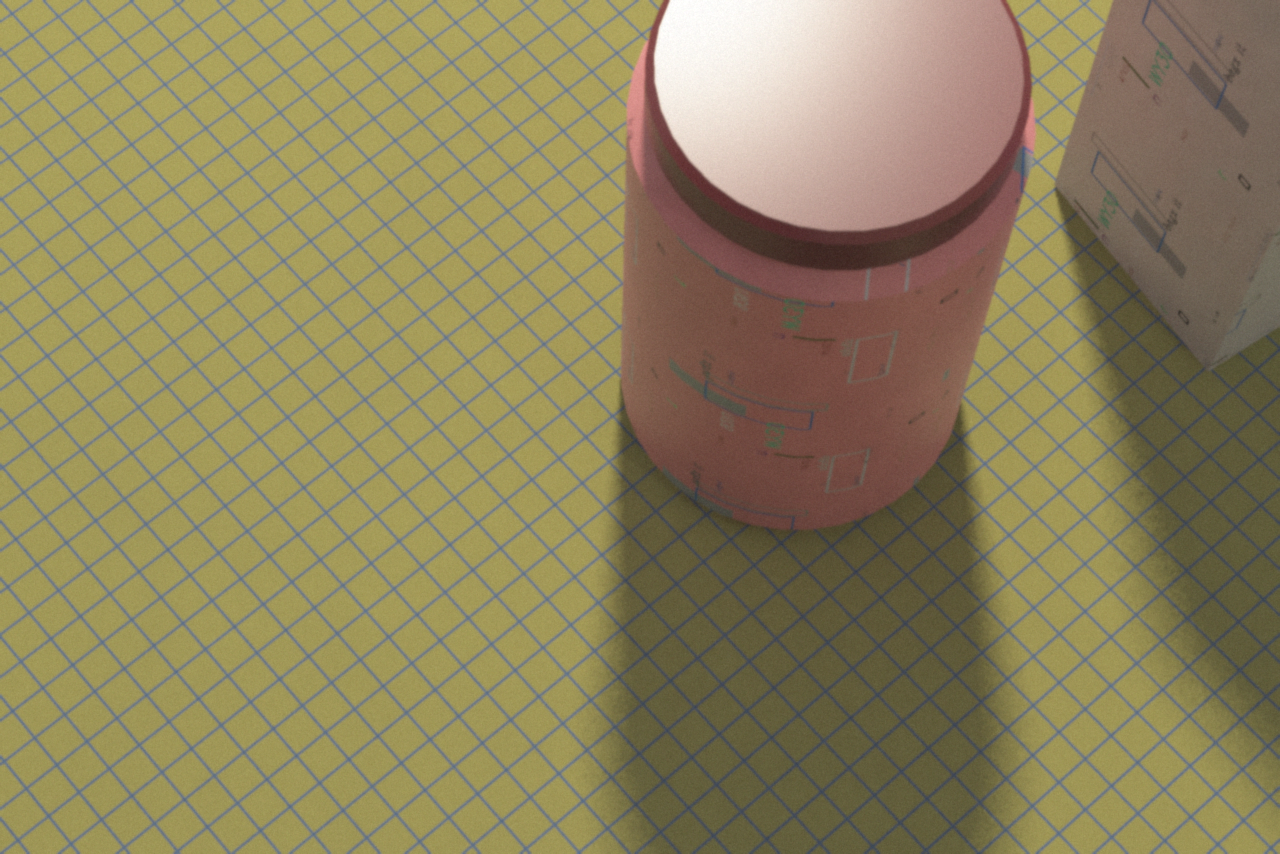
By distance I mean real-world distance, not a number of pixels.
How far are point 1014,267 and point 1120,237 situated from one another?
0.092 feet

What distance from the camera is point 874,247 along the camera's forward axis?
533mm

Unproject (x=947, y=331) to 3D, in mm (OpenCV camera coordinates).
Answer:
(66, -20, 579)

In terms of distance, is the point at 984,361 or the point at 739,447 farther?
the point at 984,361

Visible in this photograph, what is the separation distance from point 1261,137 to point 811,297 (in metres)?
0.122

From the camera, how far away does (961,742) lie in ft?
2.110

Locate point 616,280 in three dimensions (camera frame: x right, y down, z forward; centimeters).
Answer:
(-0.6, -3.7, 69.2)

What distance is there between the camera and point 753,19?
1.801 ft

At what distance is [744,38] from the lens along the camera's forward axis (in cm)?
54.7

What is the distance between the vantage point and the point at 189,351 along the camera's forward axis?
682mm

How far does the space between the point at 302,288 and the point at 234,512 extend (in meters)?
0.063

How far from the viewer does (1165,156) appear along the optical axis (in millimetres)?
643

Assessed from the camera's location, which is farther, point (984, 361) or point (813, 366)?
point (984, 361)

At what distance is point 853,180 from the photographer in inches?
21.03

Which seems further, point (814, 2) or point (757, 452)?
point (757, 452)

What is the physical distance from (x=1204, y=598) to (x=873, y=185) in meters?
0.179

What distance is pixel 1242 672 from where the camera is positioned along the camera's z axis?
652 millimetres
